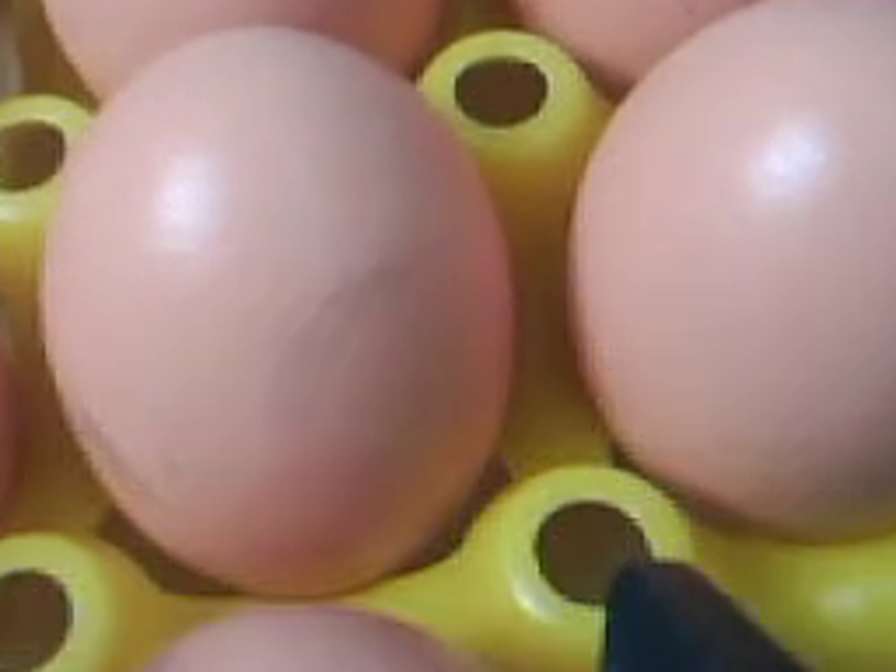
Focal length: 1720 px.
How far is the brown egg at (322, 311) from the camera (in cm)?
14.8
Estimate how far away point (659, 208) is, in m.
0.140
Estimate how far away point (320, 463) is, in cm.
13.8
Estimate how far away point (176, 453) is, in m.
0.141
